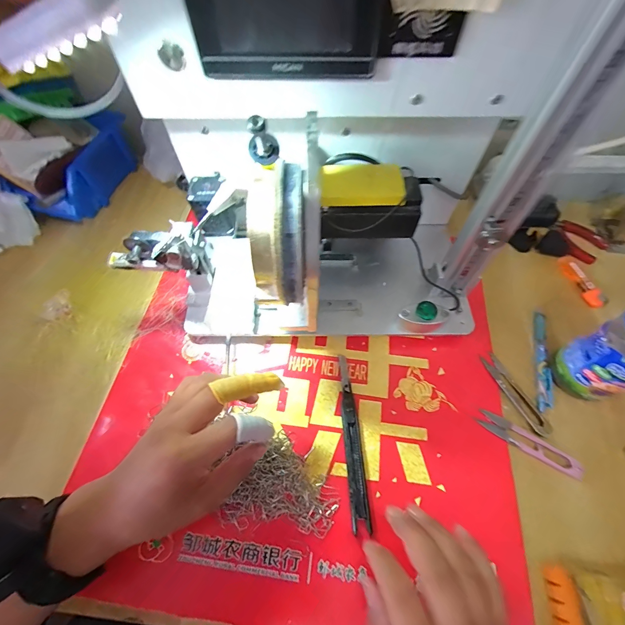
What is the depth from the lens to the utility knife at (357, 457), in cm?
33.0
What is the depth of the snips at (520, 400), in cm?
35.3
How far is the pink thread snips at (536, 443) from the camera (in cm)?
32.8
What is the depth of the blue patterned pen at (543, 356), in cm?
37.3
